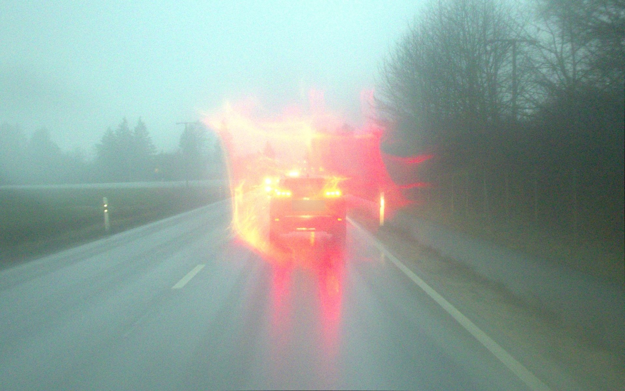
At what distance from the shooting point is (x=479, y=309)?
13.2m

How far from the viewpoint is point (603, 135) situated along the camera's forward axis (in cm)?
3058

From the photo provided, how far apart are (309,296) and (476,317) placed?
486 inches

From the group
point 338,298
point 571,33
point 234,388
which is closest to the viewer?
point 234,388

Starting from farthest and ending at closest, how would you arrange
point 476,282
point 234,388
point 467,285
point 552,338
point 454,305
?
1. point 476,282
2. point 467,285
3. point 454,305
4. point 552,338
5. point 234,388

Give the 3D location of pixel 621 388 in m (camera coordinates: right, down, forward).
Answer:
(2.42, 1.52, 8.67)

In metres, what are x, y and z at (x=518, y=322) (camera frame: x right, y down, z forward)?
(2.33, 1.46, 12.52)

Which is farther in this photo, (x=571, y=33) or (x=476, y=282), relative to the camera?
(x=571, y=33)

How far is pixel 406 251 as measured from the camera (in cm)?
2287

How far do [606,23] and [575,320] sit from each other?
10.1 m

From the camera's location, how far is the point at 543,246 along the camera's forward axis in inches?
1063

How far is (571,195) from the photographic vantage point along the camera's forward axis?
106 feet

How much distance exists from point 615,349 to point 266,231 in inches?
561

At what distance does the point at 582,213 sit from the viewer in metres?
30.8

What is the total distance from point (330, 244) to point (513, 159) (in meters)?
20.2

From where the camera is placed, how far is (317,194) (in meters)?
24.4

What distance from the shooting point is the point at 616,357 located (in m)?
10.4

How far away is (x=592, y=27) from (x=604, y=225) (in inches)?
414

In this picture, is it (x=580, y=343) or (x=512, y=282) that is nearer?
(x=580, y=343)

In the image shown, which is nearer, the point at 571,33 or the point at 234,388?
the point at 234,388

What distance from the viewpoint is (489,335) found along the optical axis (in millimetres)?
10665

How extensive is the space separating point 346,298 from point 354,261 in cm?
83

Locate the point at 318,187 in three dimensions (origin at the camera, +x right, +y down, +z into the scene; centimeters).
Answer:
(18, -9, 2438)
